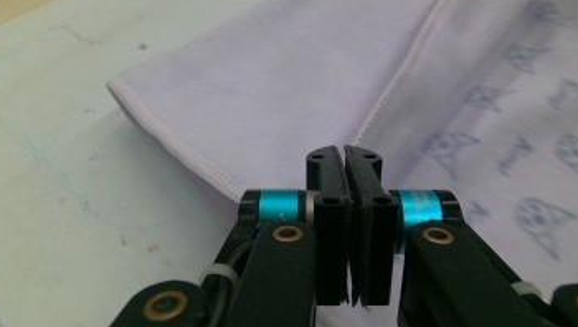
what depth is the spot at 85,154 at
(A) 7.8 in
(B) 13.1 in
(A) 7.8 in

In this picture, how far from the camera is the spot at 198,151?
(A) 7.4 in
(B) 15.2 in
(A) 7.4 in

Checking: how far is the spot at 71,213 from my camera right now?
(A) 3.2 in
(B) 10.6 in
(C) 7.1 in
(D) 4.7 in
(C) 7.1 in

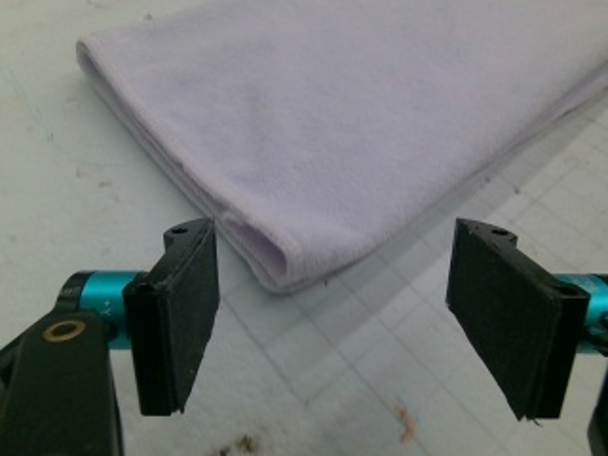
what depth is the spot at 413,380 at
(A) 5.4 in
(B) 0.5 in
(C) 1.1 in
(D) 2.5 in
(A) 5.4 in

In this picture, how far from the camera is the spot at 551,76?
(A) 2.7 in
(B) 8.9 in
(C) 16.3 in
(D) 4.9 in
(B) 8.9 in

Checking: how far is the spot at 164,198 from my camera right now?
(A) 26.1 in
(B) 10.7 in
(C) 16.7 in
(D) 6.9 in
(D) 6.9 in

